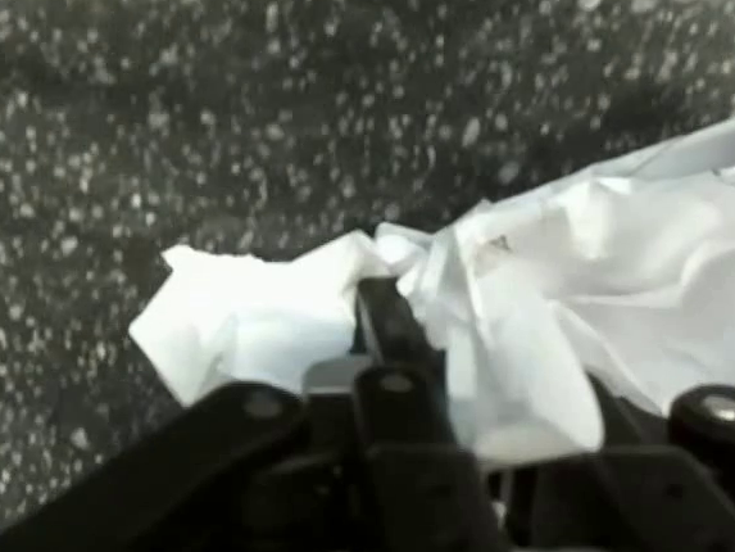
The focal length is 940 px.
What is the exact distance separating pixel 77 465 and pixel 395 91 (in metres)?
0.101

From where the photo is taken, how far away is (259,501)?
0.109 m

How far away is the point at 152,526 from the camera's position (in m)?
0.093

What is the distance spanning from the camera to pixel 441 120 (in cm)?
16.8

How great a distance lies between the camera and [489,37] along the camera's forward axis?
0.535 ft

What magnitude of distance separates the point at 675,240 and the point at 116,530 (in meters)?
0.101

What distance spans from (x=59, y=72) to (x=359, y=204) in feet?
0.196

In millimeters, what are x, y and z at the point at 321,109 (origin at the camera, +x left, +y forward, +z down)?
(8, 167, -30)

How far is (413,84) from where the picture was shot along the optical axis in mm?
166

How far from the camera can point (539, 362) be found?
0.131 m

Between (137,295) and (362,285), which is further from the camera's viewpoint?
(137,295)

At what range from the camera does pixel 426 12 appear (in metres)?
0.161

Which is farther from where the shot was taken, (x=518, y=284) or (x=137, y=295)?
(x=137, y=295)

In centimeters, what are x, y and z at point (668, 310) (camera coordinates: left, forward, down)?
(-4.6, 15.4, 0.5)

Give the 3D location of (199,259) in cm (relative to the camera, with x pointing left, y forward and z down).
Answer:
(3.1, 17.0, -0.3)

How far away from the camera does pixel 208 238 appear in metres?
0.175

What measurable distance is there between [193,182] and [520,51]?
0.063 metres

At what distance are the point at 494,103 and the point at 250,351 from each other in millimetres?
61

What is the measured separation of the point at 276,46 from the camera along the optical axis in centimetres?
16.2
